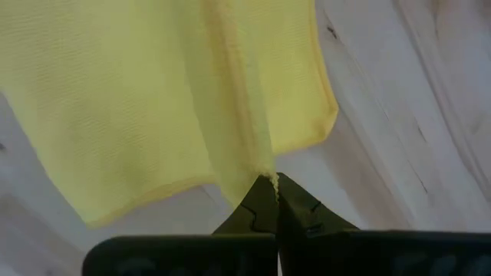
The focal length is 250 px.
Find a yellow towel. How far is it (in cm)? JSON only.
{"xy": [163, 90], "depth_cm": 16.2}
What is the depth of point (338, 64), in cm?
19.1
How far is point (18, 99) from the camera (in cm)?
14.2
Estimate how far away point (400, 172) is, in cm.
22.5
